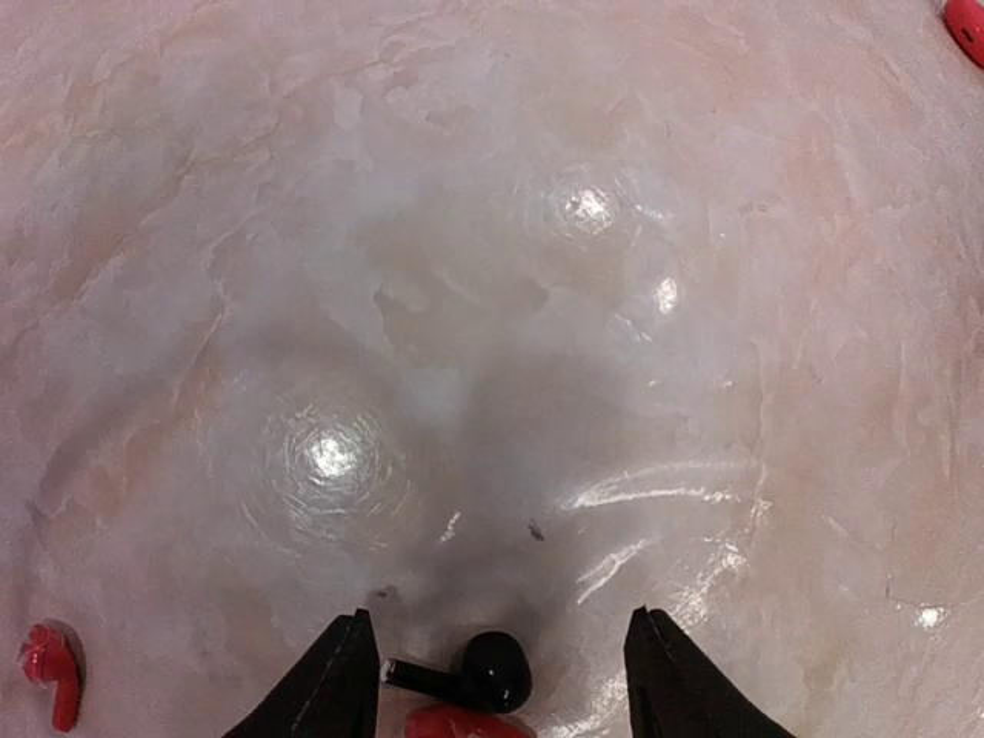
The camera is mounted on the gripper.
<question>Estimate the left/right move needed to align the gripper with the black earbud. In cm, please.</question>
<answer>left 0.1</answer>
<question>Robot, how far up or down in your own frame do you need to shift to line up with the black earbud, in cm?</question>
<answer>down 1.6</answer>
